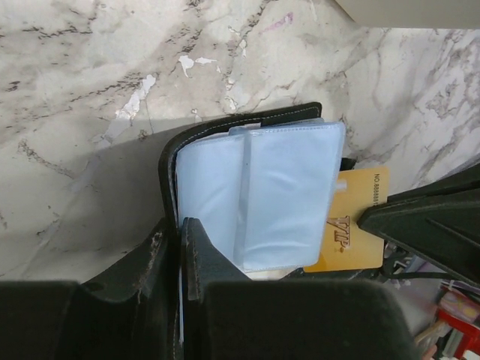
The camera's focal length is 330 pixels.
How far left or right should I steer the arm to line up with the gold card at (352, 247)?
11.5 centimetres to the right, roughly.
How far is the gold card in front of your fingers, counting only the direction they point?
Around 2.6 centimetres forward.
